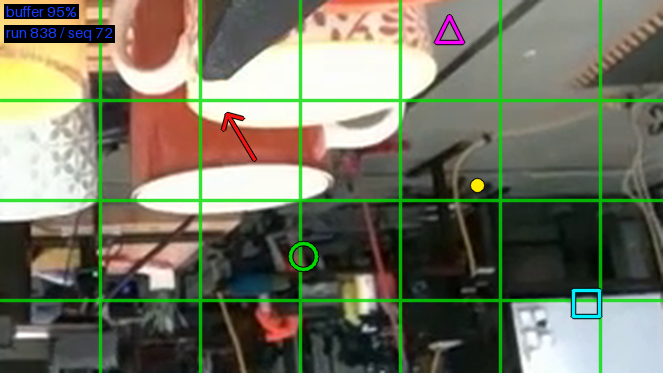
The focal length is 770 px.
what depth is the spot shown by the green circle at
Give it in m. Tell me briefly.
Looks like 4.99 metres.
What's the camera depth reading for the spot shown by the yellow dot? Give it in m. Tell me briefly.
Depth: 5.76 metres.
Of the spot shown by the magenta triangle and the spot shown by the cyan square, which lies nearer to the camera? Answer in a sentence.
The spot shown by the magenta triangle is in front.
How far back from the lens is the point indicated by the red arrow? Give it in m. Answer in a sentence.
The camera is 0.29 metres from the point indicated by the red arrow.
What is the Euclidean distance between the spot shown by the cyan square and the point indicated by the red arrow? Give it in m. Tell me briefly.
Close to 5.51 metres.
